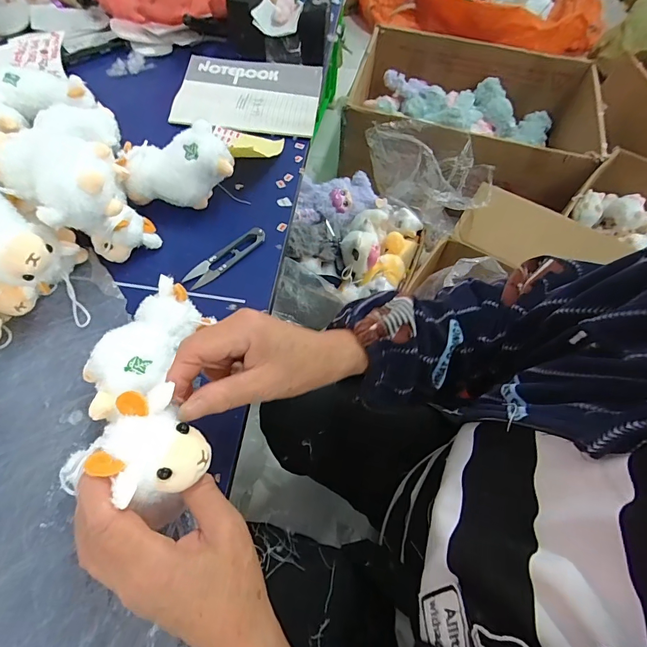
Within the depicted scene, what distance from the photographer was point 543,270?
1.092 ft

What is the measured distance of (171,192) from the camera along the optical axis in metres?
0.425

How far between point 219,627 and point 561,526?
0.197 m

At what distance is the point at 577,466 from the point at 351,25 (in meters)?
2.057

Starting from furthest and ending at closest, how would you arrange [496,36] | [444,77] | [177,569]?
[496,36] > [444,77] > [177,569]

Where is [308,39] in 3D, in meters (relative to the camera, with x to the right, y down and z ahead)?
(-0.023, -0.441, 0.598)

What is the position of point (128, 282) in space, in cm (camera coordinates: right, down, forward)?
(-20.4, -4.3, 40.5)

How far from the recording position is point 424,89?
1.223m

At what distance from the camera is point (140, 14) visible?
0.614 metres

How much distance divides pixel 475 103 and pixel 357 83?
390 millimetres

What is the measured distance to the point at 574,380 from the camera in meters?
0.250

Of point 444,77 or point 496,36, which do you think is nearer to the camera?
point 444,77

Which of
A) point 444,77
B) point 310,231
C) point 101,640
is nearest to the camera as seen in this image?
point 101,640

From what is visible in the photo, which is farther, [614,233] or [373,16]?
[373,16]

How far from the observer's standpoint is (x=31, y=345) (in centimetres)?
36.4

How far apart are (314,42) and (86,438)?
622 millimetres

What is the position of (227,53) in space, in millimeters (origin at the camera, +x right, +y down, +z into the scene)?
(-144, -406, 581)

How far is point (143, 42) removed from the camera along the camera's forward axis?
604mm

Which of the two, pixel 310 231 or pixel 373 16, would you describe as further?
pixel 373 16

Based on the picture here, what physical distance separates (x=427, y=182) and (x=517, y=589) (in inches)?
25.47

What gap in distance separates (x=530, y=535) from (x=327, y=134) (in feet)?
4.214

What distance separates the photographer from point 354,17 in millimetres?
1714

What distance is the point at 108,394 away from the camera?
11.10 inches
